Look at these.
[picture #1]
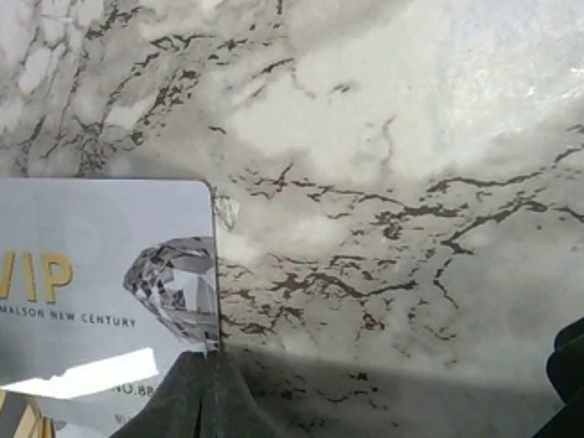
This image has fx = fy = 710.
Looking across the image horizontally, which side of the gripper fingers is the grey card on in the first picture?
Left.
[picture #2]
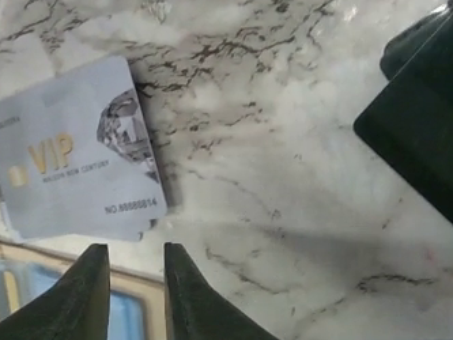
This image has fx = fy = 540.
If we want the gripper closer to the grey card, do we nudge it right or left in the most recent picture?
Left.
